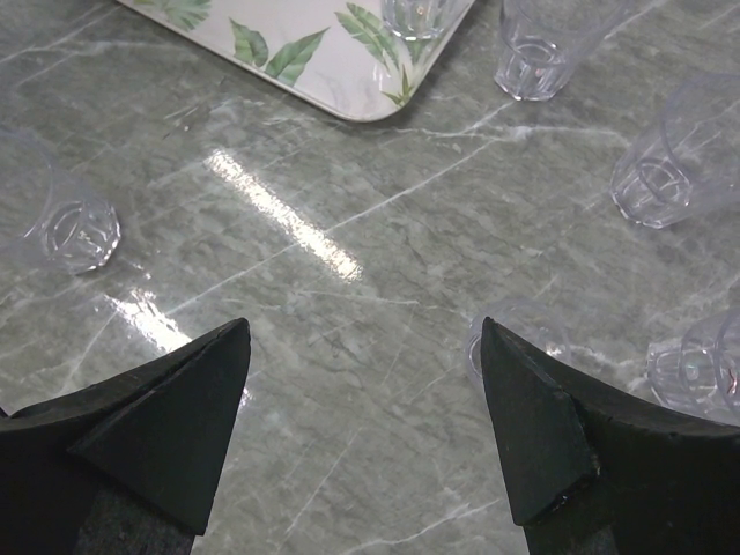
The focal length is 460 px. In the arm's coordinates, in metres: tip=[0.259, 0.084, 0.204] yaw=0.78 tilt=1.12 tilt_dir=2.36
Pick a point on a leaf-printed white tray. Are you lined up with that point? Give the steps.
Leaf-printed white tray: pixel (327, 51)
Spot straight below the gripper: (381, 362)
Offset right in the picture ≈ -0.048 m
Offset up in the picture ≈ 0.266 m
Picture right, in the arm's axes = (cos(yaw), sin(yaw)) = (cos(0.78), sin(0.78)) = (0.711, 0.703)
Picture up, in the arm's axes = (-sin(yaw), cos(yaw)) = (-0.703, 0.711)
Move = offset right × picture right + offset up × picture up = -0.048 × (0.711, 0.703) + 0.266 × (-0.703, 0.711) = (-0.221, 0.155) m
Goal = tip + move = (0.259, 0.084) + (-0.221, 0.155) = (0.038, 0.239) m
Distance to move = √((-0.221)² + 0.155²) = 0.270 m
Lined up (within 0.02 m)? 0.270 ≥ 0.02, so no
